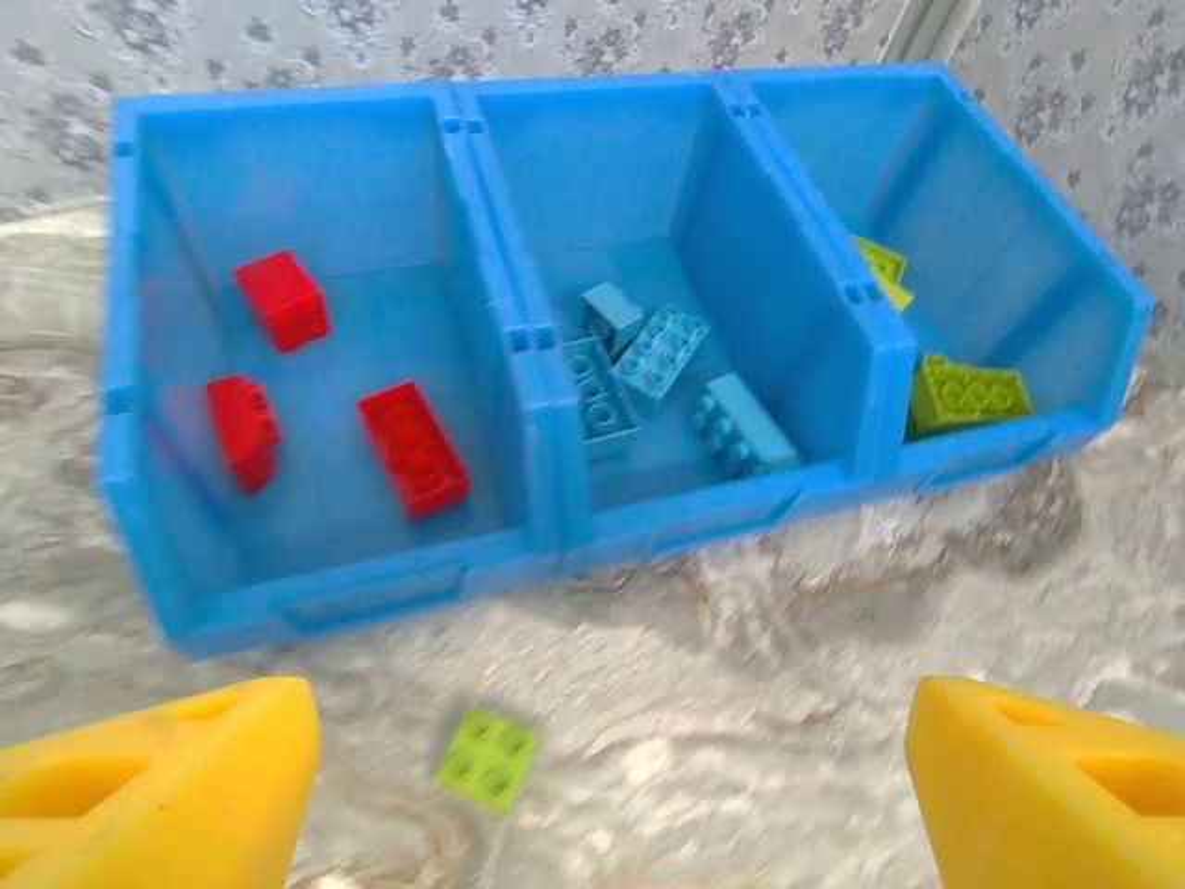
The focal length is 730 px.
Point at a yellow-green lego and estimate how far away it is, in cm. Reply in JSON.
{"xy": [491, 749], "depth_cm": 29.0}
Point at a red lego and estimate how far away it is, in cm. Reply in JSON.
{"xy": [430, 476], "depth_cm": 34.1}
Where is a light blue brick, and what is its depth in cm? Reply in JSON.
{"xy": [734, 425], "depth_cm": 37.5}
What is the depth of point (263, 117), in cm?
33.9
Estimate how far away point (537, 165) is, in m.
0.406
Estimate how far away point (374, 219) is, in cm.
40.3
